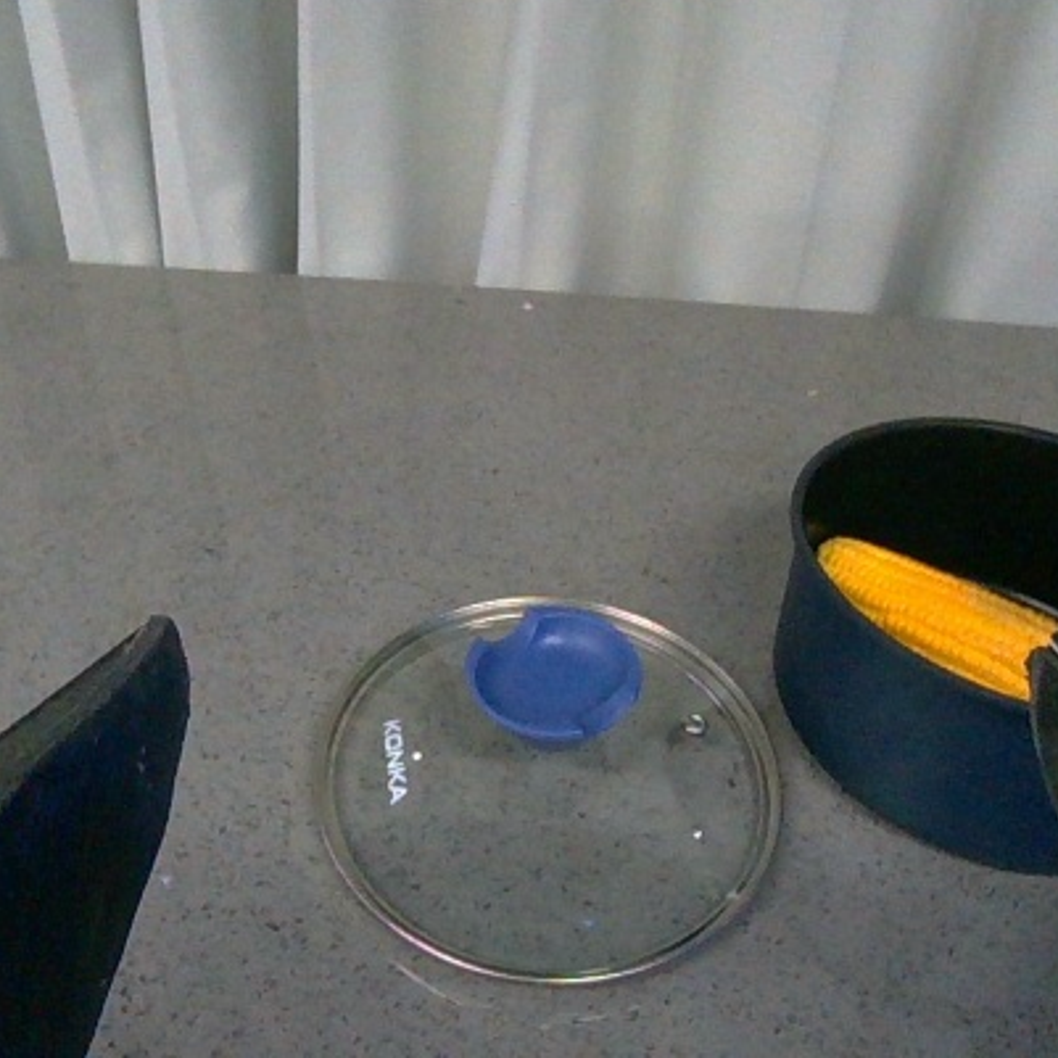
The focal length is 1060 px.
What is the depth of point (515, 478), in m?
0.552
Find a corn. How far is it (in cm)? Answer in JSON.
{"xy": [953, 621], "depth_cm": 36.6}
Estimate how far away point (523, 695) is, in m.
0.356
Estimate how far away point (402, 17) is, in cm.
65.2
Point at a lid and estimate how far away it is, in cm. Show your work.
Position in the image: (547, 792)
Edge pixels: (323, 768), (777, 814)
Size in the image = sqrt((777 - 323)**2 + (814 - 768)**2) = 456 px
True size ~ 16.4 cm
Distance = focal length * true size / size in the image = 1060 * 16.4 / 456 = 38.1 cm
